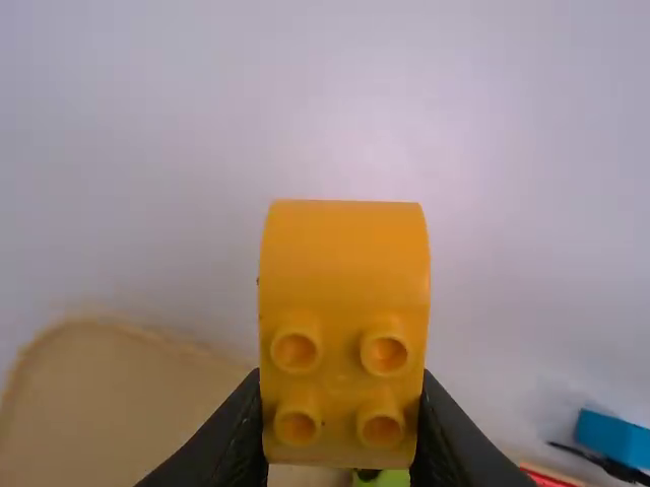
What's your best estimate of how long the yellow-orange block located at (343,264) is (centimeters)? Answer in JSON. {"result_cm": 5.3}
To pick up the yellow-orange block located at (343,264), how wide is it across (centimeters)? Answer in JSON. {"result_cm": 2.9}
